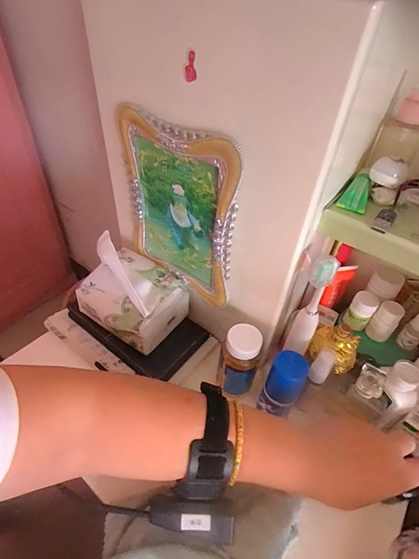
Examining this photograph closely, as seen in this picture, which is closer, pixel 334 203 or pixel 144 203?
pixel 334 203

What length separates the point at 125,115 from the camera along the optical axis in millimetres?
315

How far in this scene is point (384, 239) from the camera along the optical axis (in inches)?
10.27

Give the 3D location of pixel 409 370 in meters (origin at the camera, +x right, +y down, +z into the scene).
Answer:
(0.214, 0.098, 0.338)

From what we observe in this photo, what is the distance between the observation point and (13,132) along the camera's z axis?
0.50 m

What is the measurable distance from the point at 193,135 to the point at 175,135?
2.2cm

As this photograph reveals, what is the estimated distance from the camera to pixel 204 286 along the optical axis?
0.39 meters

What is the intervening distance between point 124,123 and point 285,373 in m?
0.31

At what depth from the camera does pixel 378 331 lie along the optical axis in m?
0.39

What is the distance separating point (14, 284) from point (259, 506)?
0.97 meters

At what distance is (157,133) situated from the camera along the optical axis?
296 mm

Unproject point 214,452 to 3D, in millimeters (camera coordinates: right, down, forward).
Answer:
(4, 137, 249)

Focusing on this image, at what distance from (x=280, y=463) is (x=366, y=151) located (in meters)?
0.30

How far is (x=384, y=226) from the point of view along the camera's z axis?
26.0cm

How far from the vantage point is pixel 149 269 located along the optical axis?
40.0 cm

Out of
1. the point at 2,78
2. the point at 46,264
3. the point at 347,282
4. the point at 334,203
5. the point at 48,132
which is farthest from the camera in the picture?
the point at 46,264

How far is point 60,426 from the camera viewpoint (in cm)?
22.8

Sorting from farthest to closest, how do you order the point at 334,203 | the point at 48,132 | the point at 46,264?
the point at 46,264 → the point at 48,132 → the point at 334,203

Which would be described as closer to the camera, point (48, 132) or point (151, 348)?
point (151, 348)

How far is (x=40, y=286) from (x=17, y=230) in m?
0.29

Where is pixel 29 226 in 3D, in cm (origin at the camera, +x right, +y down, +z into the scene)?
(-46.9, -13.7, 82.2)

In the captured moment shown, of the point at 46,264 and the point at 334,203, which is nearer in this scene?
the point at 334,203

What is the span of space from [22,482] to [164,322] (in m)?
0.21
